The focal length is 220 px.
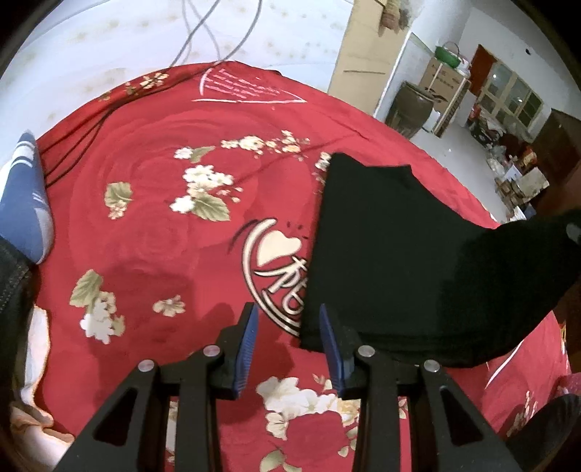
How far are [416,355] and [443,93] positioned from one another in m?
2.813

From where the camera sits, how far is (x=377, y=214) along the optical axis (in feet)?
0.696

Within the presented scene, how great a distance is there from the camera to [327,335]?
0.313ft

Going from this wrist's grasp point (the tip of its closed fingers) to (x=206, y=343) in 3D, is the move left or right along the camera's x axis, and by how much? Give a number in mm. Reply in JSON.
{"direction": "left", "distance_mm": 57}

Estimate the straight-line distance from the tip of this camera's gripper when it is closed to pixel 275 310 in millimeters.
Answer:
35

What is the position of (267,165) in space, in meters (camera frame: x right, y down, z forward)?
(-0.021, -0.092, 0.233)

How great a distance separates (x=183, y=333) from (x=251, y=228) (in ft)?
0.343

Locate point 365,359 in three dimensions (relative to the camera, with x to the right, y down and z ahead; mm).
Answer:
(29, 40, 71)

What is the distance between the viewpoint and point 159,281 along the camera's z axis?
0.510ft

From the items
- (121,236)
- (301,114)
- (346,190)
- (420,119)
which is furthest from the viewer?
(420,119)

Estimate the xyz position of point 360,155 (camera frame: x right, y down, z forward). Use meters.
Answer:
(0.100, -0.128, 0.274)

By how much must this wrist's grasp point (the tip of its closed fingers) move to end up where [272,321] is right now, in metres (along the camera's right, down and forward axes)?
(-0.010, 0.019, 0.028)

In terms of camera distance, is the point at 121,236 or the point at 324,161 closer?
the point at 121,236

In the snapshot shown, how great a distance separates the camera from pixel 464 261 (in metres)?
0.207

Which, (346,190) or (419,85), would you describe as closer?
(346,190)

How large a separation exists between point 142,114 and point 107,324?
0.308m

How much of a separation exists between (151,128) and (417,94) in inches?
73.44

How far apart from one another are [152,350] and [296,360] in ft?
0.350

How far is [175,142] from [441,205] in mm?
350

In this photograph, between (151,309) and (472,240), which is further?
(472,240)

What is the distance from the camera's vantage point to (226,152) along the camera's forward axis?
0.773ft

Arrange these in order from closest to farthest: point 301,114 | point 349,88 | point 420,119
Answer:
point 301,114 < point 349,88 < point 420,119

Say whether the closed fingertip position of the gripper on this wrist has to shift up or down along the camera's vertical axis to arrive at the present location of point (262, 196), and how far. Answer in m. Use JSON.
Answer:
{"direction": "up", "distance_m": 0.086}

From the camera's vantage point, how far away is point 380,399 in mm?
52

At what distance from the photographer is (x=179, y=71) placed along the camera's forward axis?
290 millimetres

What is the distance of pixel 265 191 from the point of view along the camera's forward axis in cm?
21.6

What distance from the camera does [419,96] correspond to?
3.947ft
